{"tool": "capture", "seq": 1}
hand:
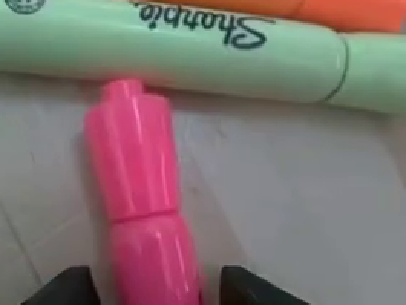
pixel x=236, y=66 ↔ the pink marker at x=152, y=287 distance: 4.5 cm
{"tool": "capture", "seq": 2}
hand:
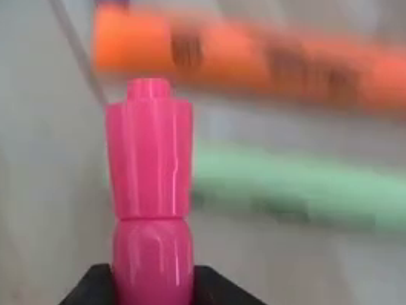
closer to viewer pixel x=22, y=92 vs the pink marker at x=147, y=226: the pink marker at x=147, y=226
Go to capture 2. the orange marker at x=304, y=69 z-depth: 14.7 cm
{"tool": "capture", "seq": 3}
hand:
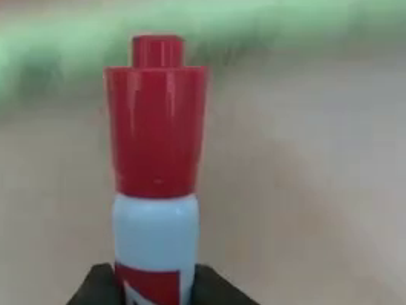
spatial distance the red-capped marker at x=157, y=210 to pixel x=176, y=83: 2.1 cm
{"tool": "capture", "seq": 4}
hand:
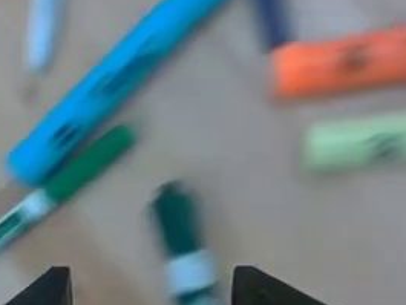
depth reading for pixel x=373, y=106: 20.0 cm
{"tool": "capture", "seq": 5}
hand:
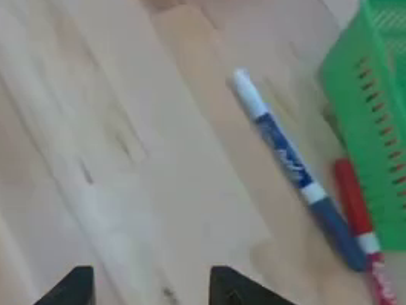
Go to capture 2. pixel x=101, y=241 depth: 14.6 cm
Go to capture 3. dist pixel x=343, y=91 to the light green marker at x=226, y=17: 3.4 cm
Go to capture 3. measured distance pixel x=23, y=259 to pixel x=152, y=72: 7.1 cm
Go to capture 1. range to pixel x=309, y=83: 10.7 cm
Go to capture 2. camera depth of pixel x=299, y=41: 14.9 cm
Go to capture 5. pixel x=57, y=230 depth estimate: 23.9 cm
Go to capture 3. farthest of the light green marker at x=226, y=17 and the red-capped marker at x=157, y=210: the light green marker
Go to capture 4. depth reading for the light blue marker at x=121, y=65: 19.7 cm
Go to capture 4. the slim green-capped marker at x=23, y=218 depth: 20.4 cm
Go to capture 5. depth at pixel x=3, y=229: 22.7 cm
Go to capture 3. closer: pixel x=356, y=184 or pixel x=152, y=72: pixel x=152, y=72
